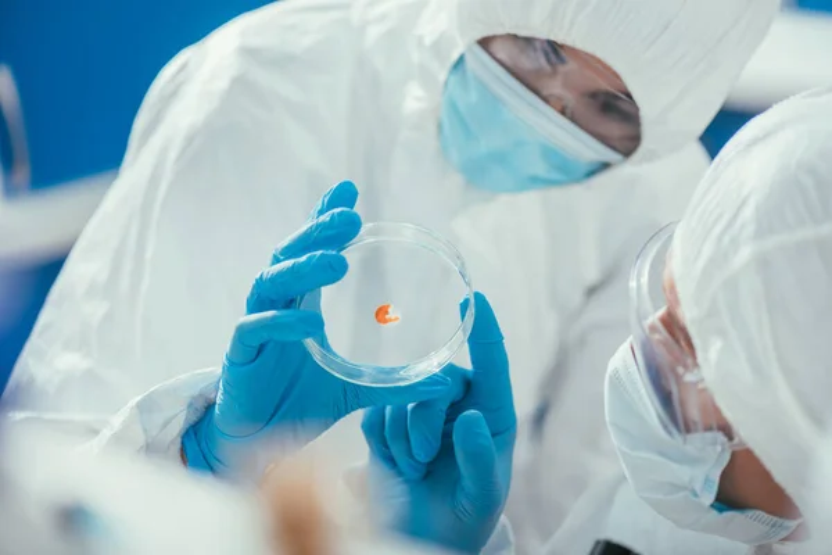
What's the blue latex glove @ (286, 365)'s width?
11.2 centimetres

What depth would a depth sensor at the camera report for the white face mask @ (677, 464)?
67.3 centimetres

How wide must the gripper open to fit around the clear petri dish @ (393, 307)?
9.8 centimetres

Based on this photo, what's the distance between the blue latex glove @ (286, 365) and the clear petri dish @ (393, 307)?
12.1 centimetres

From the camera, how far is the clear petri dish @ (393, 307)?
81.6 centimetres

